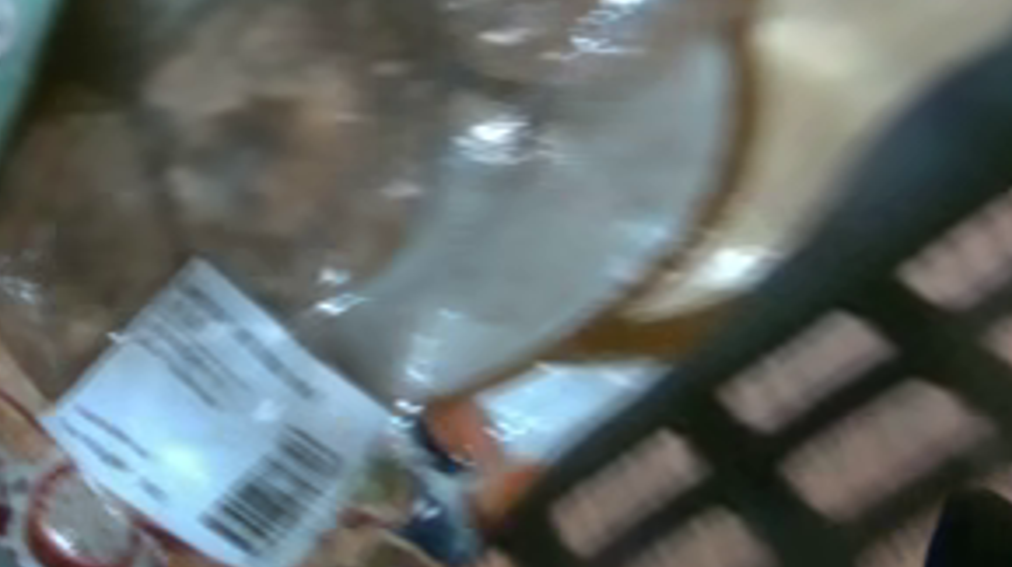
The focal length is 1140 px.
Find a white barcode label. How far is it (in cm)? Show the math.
Position in the image: (215, 428)
Edge pixels: (117, 344), (330, 521)
Size in the image = sqrt((330 - 117)**2 + (521 - 344)**2) = 277 px
Actual size ~ 4.6 cm
Depth = focal length * actual size / size in the image = 1140 * 4.6 / 277 = 18.9 cm
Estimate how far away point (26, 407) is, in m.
0.180
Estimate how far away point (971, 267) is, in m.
0.182
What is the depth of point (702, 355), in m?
0.193
